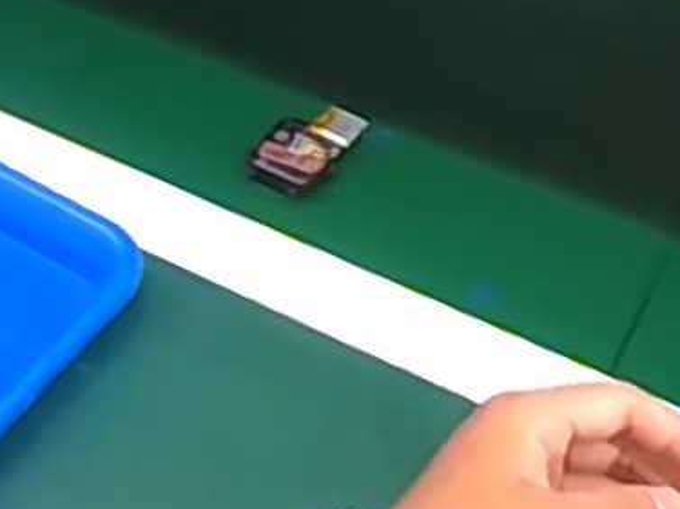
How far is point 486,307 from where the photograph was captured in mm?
576

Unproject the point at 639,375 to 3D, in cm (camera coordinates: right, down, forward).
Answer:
(12.5, 5.2, 55.5)

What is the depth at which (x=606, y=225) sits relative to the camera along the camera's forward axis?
2.002 ft

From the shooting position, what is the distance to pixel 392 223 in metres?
0.597

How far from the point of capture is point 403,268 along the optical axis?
1.918 feet

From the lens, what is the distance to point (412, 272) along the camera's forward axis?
0.584 metres

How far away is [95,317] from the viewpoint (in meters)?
0.517

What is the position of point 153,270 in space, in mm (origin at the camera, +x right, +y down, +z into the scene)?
(-80, 7, 533)

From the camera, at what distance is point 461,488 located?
41.9 centimetres

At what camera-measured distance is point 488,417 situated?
0.435m

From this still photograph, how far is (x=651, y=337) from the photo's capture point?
0.565 meters

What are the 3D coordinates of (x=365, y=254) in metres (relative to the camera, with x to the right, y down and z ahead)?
(0.011, 0.000, 0.587)
